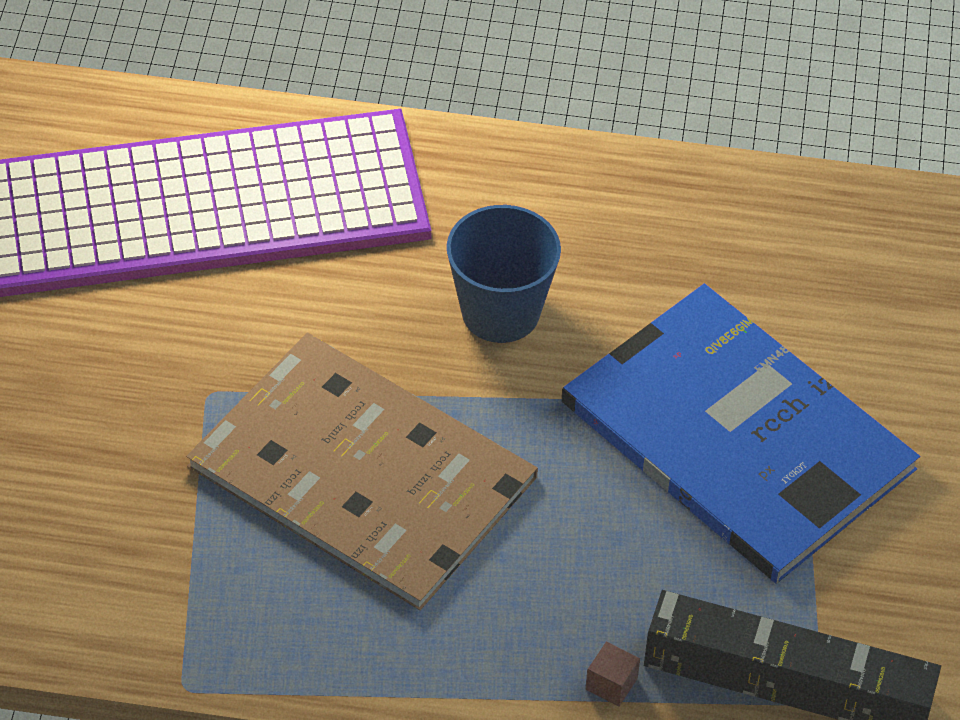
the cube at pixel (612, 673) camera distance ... 2.00 meters
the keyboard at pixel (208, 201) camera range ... 2.26 meters
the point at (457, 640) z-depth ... 2.04 meters
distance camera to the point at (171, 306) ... 2.22 meters
